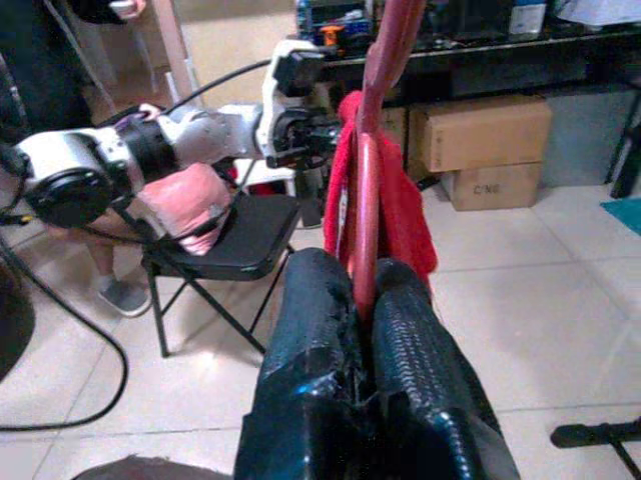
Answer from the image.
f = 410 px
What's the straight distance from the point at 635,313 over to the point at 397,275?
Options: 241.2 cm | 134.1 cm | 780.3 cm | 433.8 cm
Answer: 134.1 cm
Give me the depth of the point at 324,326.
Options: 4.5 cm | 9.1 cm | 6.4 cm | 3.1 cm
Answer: 6.4 cm
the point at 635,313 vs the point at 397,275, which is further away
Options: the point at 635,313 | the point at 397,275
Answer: the point at 635,313
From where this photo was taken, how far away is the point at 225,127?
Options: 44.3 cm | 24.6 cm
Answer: 44.3 cm
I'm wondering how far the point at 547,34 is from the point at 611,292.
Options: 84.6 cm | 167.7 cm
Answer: 84.6 cm
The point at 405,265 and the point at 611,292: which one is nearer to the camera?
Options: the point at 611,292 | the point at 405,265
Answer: the point at 405,265
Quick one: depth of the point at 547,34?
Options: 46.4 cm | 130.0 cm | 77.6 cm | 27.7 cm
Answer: 130.0 cm
